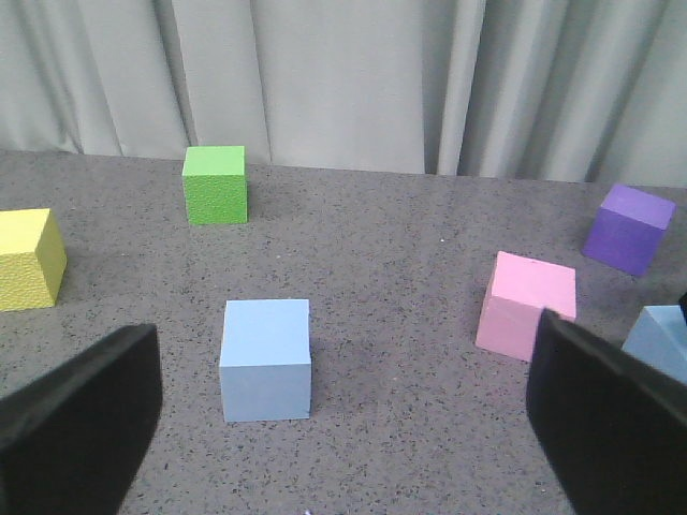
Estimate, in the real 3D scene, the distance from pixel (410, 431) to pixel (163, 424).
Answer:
6.8 inches
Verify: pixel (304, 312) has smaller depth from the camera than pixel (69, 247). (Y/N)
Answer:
Y
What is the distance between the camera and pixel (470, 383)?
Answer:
16.2 inches
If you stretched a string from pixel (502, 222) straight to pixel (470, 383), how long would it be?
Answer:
9.3 inches
